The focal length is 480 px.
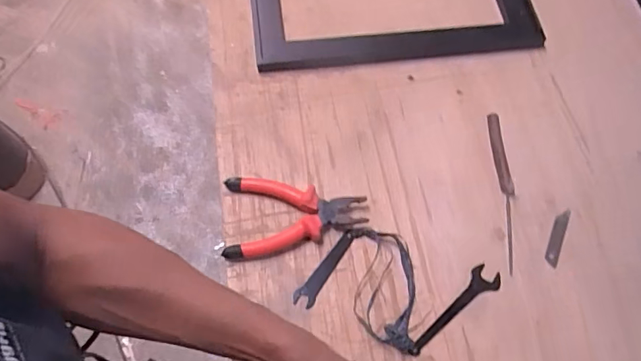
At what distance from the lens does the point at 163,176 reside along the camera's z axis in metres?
1.506

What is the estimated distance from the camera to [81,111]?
1587 mm

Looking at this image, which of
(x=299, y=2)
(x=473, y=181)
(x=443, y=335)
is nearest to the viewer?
(x=443, y=335)

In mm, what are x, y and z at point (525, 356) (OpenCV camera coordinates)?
(244, 210, 568)

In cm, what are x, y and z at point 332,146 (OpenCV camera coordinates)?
(1.7, -4.9, 68.2)

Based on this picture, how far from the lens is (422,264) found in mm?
612

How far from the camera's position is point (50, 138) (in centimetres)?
154.7

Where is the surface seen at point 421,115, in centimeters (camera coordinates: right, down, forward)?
(15.0, -9.6, 70.2)

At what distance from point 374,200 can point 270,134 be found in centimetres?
17.5

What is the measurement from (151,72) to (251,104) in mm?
1101

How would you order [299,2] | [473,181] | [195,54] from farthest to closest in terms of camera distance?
[195,54] → [299,2] → [473,181]

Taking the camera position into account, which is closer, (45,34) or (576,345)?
(576,345)

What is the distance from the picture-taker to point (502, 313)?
58.7 centimetres

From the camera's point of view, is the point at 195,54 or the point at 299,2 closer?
the point at 299,2

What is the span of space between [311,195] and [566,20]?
1.679 feet

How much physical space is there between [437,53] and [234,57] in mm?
312

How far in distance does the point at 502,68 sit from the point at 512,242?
0.273 meters

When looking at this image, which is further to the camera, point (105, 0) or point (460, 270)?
point (105, 0)

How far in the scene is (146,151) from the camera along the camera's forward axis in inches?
61.00

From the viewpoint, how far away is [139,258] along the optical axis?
15.29 inches

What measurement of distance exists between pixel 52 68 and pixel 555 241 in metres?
1.691

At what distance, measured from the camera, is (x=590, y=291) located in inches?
23.74

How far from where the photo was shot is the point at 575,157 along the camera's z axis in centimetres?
66.8
